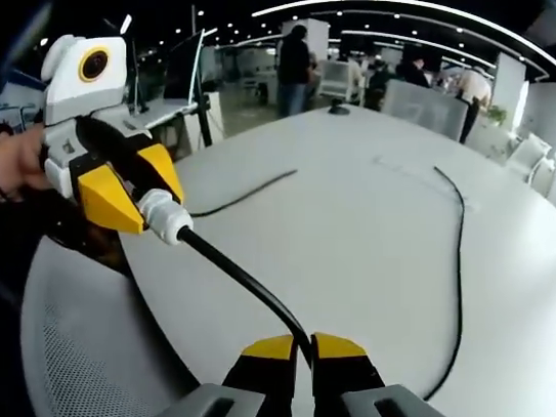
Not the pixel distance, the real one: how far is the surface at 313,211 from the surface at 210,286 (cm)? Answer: 21.4 centimetres
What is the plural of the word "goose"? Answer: The plural of "goose" is "geese".
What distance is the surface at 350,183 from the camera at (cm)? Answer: 44.5 centimetres
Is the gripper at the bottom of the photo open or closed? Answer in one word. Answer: Closed
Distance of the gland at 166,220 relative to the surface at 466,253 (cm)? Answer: 42.6 centimetres
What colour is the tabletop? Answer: The tabletop is white.
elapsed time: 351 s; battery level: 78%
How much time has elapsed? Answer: The elapsed time is 351 s.
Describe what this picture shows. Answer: A gripper at the bottom of the view holds a black cable that runs to a white fitting held by another yellow-tipped gripper, above a white table in an office with people in the background.
